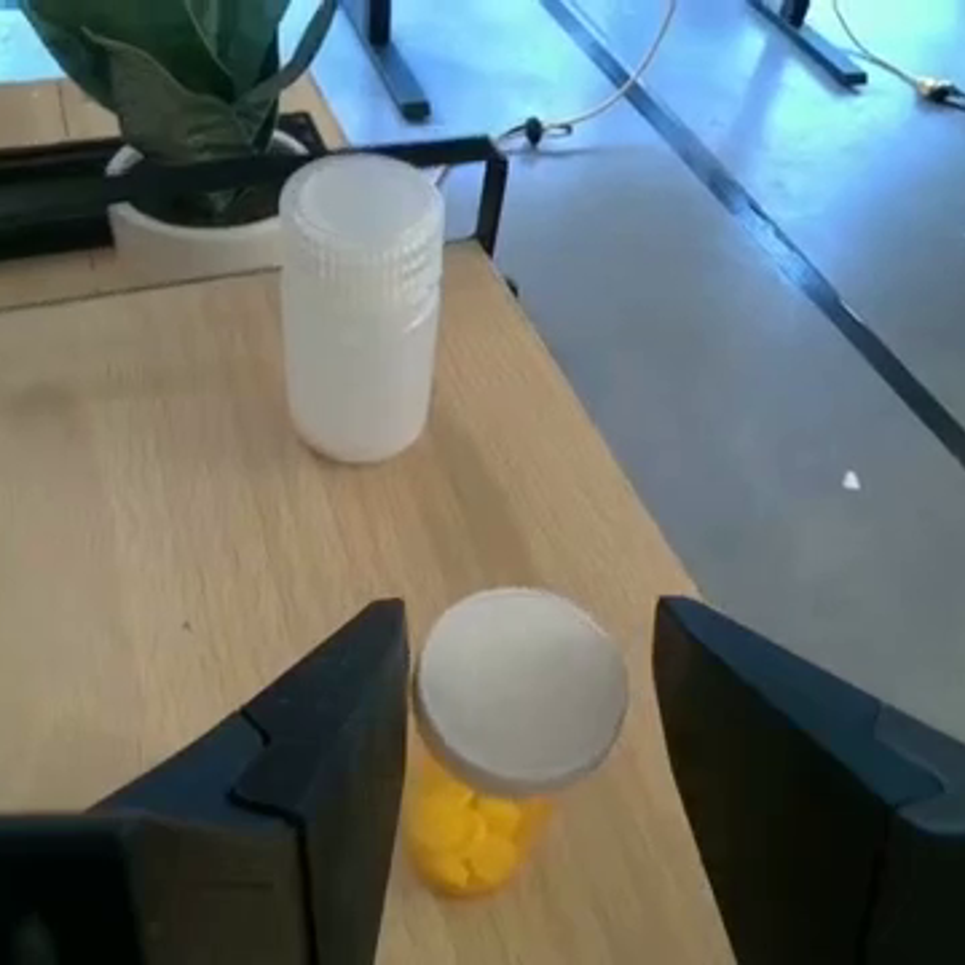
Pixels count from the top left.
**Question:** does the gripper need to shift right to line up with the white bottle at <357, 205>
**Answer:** No

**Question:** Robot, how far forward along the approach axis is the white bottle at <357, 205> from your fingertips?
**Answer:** About 8.0 centimetres

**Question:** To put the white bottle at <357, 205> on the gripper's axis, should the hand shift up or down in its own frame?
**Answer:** Up

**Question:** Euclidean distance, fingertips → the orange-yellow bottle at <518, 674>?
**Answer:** About 0.6 centimetres

